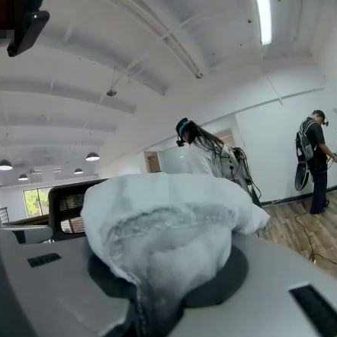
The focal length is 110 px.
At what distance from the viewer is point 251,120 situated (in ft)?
7.068

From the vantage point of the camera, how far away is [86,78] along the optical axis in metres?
2.108

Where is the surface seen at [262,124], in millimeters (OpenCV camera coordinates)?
(2063, -963, 2036)

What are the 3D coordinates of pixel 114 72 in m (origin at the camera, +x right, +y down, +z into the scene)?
(-1.335, -2.342, 2.201)

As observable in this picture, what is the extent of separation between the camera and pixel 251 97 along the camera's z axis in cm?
201.1

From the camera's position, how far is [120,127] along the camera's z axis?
4.746 metres

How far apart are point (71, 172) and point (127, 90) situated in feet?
17.571

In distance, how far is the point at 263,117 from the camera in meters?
1.987

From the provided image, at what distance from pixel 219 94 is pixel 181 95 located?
3.489 feet

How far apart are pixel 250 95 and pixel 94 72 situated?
3674 millimetres

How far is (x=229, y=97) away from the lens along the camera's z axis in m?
2.285

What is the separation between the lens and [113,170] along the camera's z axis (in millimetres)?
5835

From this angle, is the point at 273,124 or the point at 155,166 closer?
the point at 273,124

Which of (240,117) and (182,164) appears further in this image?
(182,164)

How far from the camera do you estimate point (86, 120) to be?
12.142ft

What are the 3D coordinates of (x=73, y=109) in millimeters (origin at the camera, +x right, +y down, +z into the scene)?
(-3089, -1923, 2905)

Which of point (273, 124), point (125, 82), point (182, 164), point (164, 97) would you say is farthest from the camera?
point (182, 164)

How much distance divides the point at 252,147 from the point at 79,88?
4.644m

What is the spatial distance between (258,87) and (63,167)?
27.186ft

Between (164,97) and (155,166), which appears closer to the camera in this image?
(164,97)

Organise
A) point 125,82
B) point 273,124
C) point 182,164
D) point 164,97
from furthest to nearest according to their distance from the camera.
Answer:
point 182,164, point 164,97, point 125,82, point 273,124

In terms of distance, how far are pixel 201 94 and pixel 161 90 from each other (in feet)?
4.090

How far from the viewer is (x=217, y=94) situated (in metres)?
2.428
